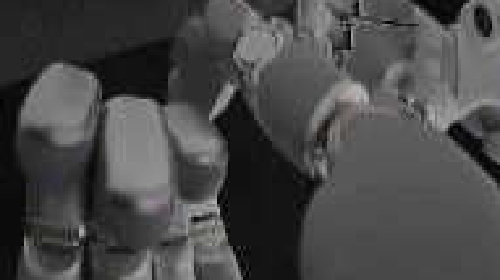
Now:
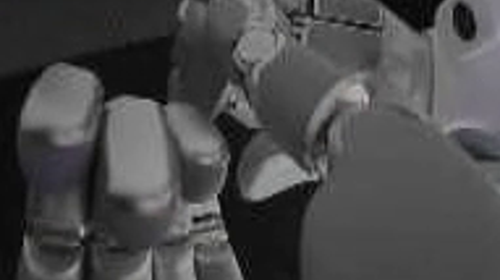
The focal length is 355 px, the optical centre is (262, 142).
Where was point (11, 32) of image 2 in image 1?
[69, 28]
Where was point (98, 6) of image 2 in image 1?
[147, 3]
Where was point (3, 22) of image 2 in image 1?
[64, 18]
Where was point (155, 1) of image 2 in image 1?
out of view
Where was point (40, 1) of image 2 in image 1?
out of view
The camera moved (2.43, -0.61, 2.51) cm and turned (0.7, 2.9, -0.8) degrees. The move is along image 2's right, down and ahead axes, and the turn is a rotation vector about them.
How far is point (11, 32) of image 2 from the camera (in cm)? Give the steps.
In image 1: (69, 28)
Lens distortion: too large to triangulate
Depth by eye ≈ 23.8 cm
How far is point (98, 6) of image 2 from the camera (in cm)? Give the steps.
In image 1: (147, 3)
Lens distortion: too large to triangulate
Depth by eye ≈ 30.1 cm
